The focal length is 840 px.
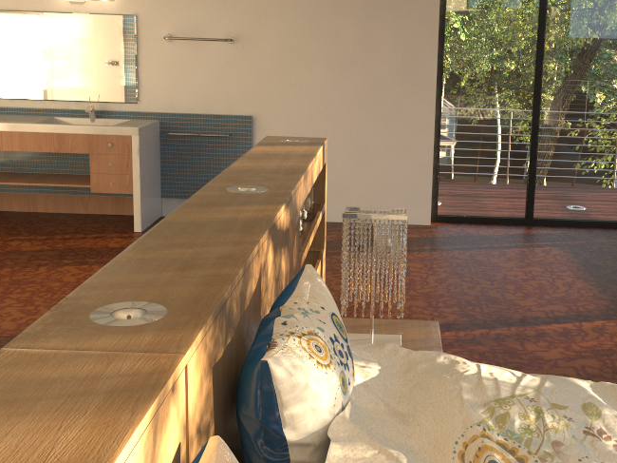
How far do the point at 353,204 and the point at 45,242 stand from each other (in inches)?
89.6

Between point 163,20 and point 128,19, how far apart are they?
10.3 inches

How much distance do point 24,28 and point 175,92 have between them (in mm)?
1221

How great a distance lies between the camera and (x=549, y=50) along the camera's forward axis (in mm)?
6343

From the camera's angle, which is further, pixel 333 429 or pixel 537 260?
pixel 537 260

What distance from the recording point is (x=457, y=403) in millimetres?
1872

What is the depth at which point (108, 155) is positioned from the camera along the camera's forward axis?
622 centimetres

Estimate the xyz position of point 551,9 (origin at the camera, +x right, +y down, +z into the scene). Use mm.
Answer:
(1879, -1711, 6271)

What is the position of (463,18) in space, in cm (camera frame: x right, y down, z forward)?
(120, -165, 636)

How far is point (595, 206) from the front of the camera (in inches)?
259

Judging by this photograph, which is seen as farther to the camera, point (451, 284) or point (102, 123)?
point (102, 123)

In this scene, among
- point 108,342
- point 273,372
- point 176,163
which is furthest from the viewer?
point 176,163

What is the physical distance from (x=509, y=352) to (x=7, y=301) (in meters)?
2.71

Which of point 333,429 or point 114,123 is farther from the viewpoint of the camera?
point 114,123

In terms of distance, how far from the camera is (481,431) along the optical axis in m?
1.78

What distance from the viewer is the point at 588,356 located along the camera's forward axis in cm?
397

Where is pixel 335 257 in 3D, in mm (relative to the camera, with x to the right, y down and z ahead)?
(185, 173, 5709)

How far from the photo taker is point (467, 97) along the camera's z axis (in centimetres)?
650

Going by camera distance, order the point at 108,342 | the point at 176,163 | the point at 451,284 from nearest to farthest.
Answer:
the point at 108,342 < the point at 451,284 < the point at 176,163

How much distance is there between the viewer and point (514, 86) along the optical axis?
6.43 m

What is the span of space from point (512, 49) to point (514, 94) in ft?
1.15

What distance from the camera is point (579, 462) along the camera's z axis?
1726 millimetres

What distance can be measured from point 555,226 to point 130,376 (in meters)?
5.76
